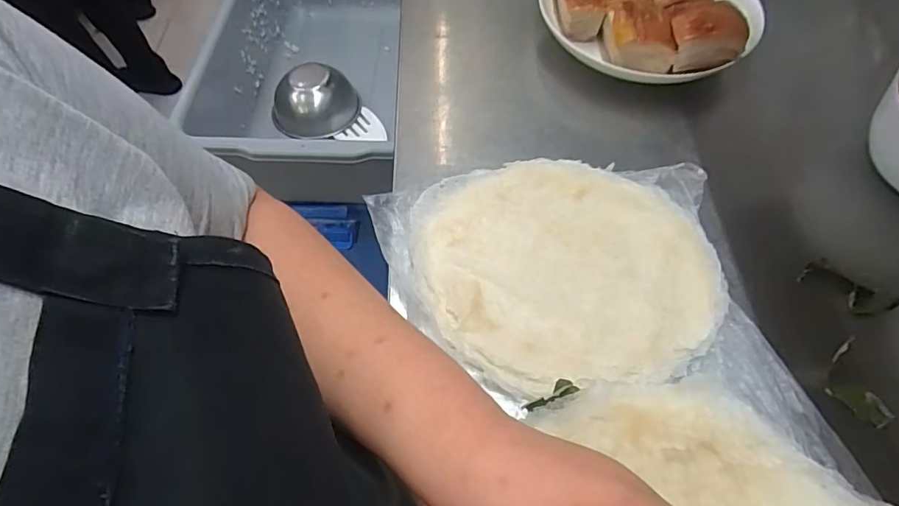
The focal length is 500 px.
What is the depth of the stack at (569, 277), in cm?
47.4
